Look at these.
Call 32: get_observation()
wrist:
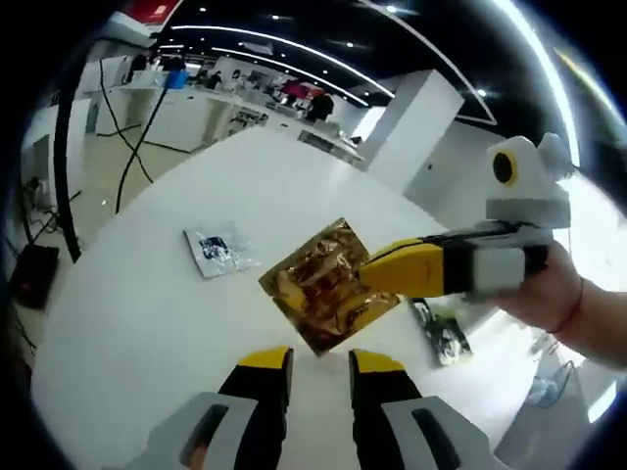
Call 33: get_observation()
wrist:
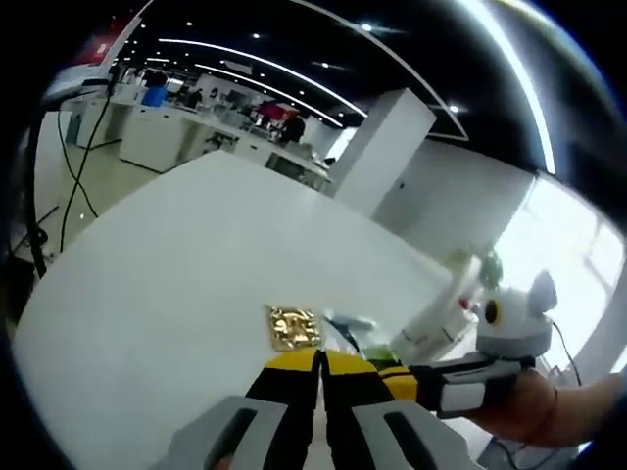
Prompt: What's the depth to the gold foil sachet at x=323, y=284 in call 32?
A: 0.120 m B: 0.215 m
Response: A

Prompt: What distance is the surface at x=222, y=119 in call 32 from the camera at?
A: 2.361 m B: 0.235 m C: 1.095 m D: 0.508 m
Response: A

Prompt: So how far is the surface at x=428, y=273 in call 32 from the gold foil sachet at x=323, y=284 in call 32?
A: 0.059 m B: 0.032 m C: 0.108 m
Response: A

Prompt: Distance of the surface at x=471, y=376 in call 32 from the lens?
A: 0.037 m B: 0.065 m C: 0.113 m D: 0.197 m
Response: D

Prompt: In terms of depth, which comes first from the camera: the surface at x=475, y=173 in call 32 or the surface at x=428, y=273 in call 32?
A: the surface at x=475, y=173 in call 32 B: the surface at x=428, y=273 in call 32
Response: B

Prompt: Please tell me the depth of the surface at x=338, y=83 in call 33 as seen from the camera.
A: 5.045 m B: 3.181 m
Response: B

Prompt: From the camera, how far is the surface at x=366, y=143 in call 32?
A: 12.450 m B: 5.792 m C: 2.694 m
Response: C

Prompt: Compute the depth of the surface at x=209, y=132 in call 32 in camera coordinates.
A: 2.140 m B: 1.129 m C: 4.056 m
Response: A

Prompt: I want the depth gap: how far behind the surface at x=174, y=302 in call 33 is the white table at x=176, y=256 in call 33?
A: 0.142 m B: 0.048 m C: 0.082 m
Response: B

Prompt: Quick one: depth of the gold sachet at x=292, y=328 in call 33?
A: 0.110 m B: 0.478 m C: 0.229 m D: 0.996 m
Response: C

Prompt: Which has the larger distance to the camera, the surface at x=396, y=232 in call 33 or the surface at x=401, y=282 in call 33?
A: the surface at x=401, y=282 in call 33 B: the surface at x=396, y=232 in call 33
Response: B

